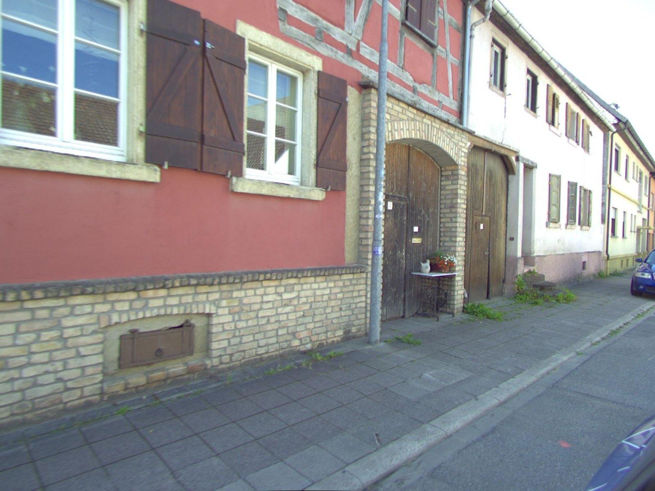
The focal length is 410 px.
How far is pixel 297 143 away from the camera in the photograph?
496cm

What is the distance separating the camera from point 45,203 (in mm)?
2888

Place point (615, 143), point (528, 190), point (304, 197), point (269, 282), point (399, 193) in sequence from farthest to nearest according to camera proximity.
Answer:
point (615, 143) → point (528, 190) → point (399, 193) → point (304, 197) → point (269, 282)

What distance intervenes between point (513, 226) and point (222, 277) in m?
8.78

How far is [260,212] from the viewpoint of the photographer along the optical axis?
437cm

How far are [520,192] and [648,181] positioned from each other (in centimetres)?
2502

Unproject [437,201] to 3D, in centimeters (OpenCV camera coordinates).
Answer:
(204, -80, 770)

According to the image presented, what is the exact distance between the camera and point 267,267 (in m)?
4.46

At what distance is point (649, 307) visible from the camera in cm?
984

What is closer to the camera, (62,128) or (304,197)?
(62,128)

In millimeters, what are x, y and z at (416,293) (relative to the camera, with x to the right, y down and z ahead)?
(1567, 807, 7254)

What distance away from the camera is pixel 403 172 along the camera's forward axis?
6854mm

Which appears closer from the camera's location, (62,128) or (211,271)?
(62,128)

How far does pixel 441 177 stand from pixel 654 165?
29.6m

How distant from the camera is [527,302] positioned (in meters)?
9.20

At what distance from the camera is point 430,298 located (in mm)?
7299

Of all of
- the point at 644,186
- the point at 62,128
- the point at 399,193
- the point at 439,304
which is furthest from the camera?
the point at 644,186

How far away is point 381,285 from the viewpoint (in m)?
5.35

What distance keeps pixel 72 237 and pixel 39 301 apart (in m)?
0.51

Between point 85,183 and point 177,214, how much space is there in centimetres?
80

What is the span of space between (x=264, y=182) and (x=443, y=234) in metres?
4.49

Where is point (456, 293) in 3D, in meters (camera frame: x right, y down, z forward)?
(2.36, 0.85, 7.59)

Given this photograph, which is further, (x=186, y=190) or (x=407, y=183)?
(x=407, y=183)
